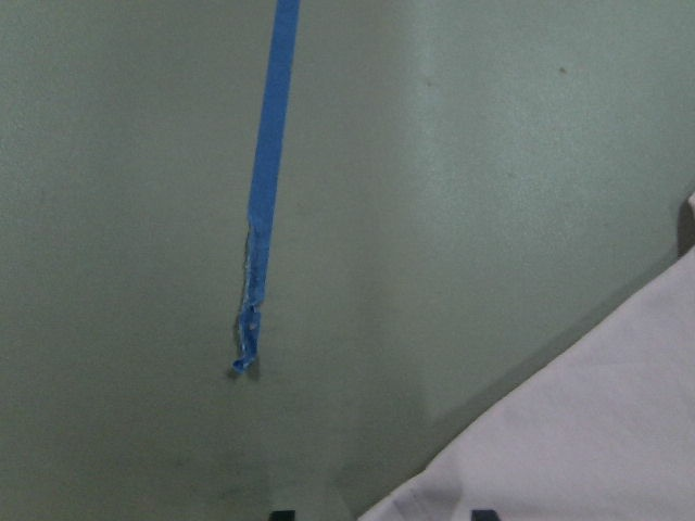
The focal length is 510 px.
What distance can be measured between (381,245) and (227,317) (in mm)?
63

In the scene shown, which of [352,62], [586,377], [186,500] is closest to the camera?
[186,500]

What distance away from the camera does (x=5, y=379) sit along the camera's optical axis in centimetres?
17.1

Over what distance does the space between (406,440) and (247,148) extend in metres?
0.125

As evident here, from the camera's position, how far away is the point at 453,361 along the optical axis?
0.184 metres

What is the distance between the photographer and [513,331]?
0.189 meters

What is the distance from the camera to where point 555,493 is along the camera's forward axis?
0.174 m

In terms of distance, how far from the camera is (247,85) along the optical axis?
20.7cm

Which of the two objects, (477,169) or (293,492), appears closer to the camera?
(293,492)

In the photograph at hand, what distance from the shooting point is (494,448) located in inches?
6.91

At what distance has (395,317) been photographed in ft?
0.612

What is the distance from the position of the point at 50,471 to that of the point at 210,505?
5.3 centimetres

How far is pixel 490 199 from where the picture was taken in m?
0.202

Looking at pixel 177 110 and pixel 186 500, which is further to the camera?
pixel 177 110

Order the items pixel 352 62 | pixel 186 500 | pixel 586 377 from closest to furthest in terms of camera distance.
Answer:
pixel 186 500 → pixel 586 377 → pixel 352 62

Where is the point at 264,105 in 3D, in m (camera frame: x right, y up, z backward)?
(-0.034, 0.064, -0.205)

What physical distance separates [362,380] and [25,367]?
0.380 ft

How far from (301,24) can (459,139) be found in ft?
0.277

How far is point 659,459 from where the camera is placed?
18.0 centimetres

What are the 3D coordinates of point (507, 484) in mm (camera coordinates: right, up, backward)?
(55, -76, -174)

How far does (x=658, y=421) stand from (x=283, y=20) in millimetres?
218

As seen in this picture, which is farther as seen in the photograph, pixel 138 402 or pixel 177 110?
pixel 177 110

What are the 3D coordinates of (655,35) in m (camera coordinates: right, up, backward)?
(0.141, 0.105, -0.230)
